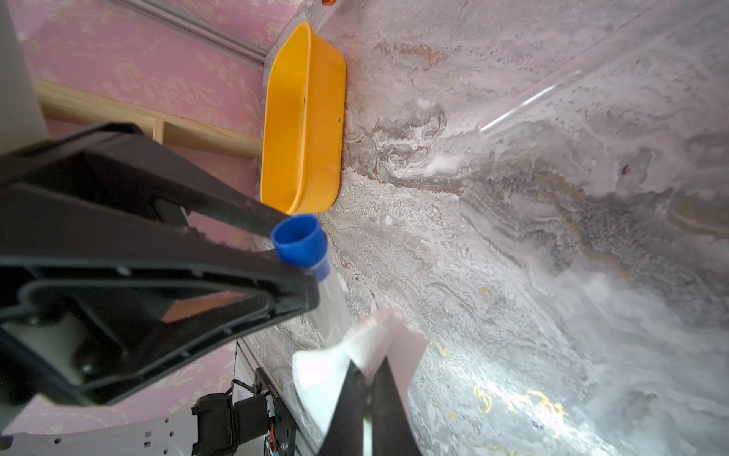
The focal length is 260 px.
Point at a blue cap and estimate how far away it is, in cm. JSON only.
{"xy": [300, 249], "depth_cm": 7.6}
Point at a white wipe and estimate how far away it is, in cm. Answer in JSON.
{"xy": [381, 338], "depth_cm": 8.6}
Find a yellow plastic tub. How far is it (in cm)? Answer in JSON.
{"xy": [312, 95], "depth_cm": 31.6}
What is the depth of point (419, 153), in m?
0.254
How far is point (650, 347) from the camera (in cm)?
12.9
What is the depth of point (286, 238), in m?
0.084
